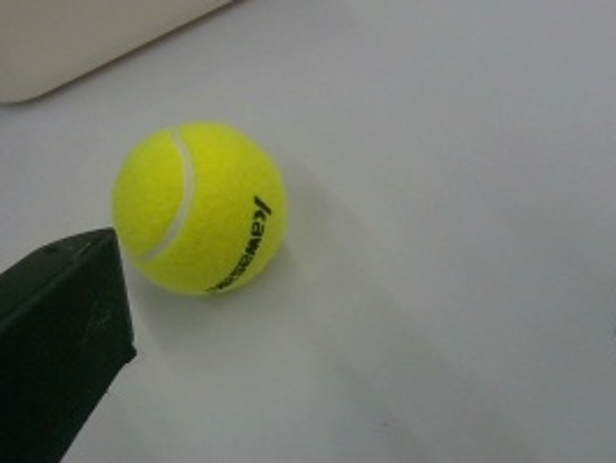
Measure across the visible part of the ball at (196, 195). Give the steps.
Real size ~ 6.2 cm
Opposite edges: (178, 128), (223, 293)
Apparent size = sqrt((223 - 178)**2 + (293 - 128)**2) = 171 px
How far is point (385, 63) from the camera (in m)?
0.294
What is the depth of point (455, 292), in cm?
21.1
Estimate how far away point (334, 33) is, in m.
0.311
